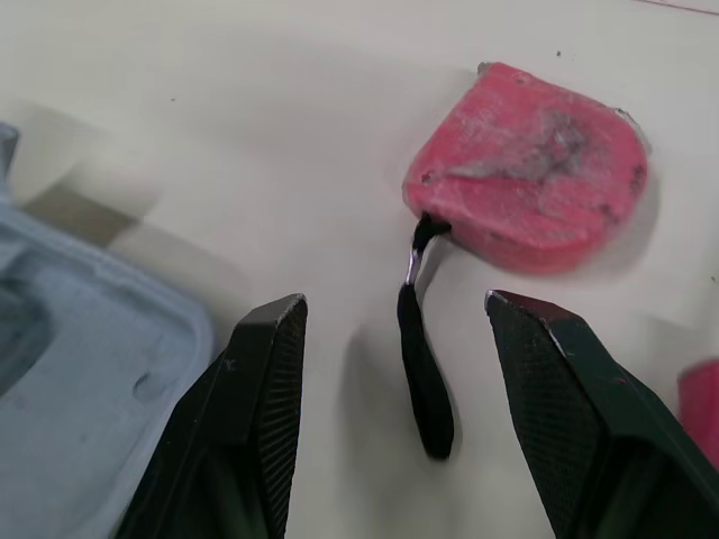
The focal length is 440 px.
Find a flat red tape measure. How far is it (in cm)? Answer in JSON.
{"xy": [528, 168], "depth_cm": 12.0}
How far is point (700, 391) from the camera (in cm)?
9.8
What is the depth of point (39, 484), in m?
0.10
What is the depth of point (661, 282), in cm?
11.6
